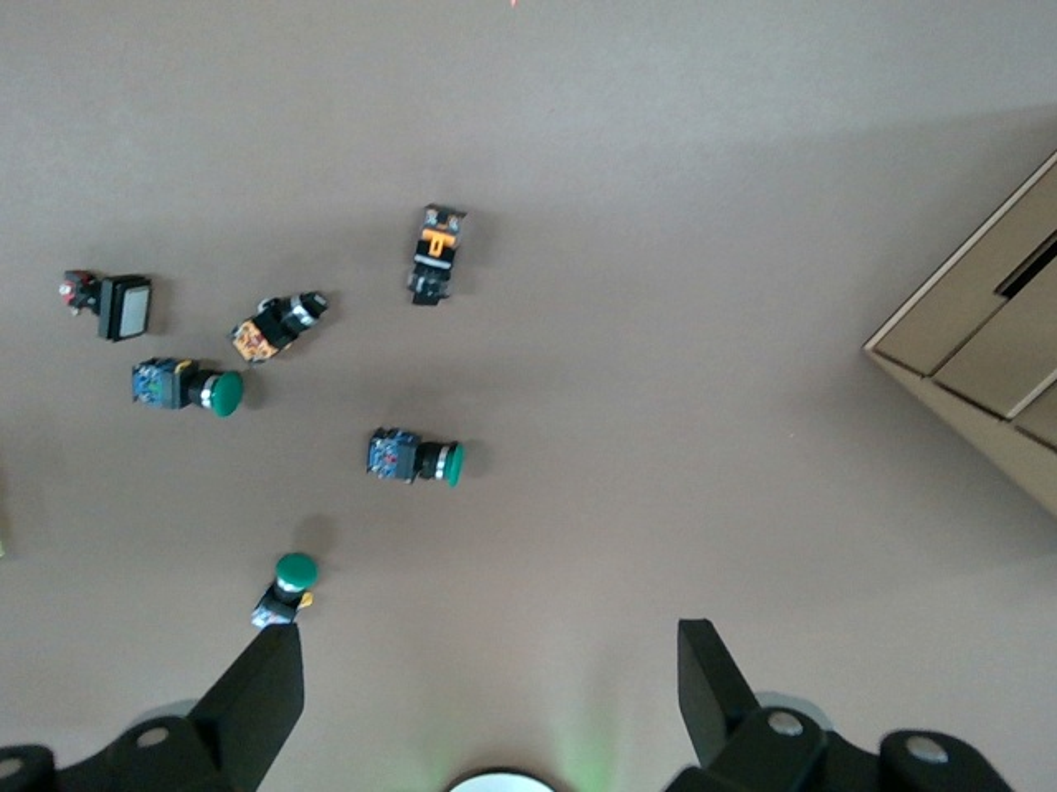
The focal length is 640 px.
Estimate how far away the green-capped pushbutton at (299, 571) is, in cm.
56.2
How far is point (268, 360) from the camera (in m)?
0.54
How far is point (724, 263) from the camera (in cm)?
50.8
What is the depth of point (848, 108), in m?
0.47
